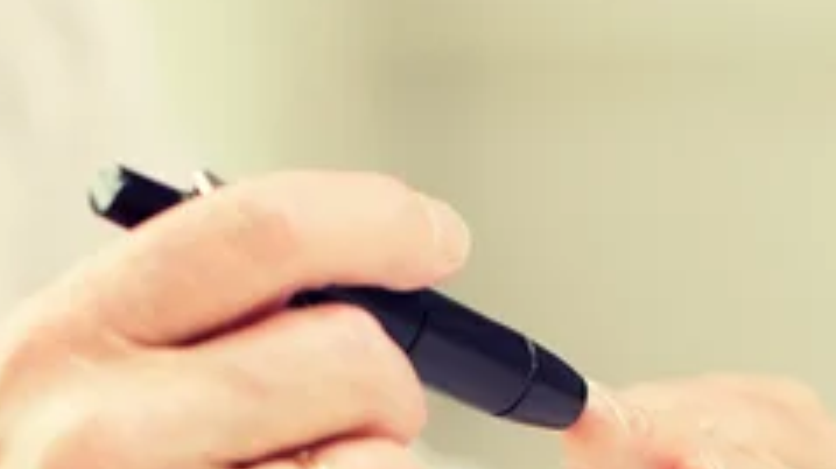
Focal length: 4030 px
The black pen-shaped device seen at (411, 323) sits 679 mm from the camera.
